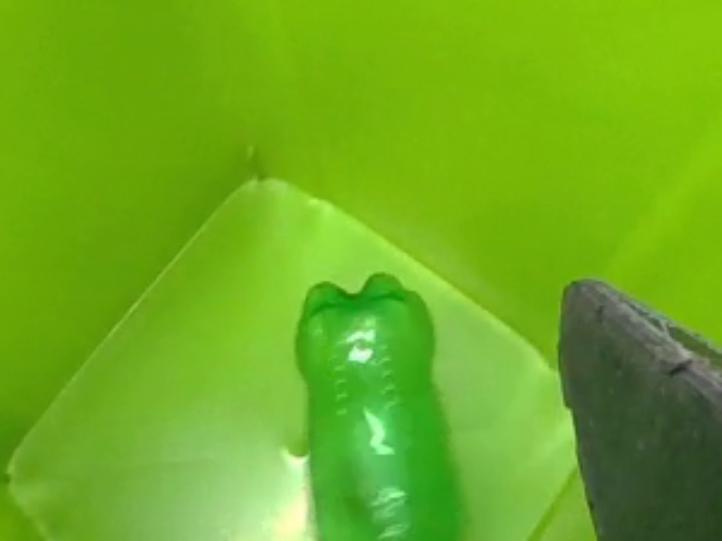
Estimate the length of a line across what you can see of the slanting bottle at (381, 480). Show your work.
True size ≈ 6.8 cm
Opposite edges: (310, 488), (454, 473)
Size in the image = √((454 - 310)² + (488 - 473)²) = 145 px
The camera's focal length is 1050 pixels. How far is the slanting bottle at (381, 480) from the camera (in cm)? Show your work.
Depth = focal length · true size / size in the image = 1050 · 6.8 / 145 = 49.2 cm
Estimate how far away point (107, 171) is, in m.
0.46
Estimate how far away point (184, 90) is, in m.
0.47
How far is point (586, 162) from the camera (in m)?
0.35
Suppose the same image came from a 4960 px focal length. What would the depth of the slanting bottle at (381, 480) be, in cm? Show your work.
Depth = focal length · true size / size in the image = 4960 · 6.8 / 145 = 232.6 cm
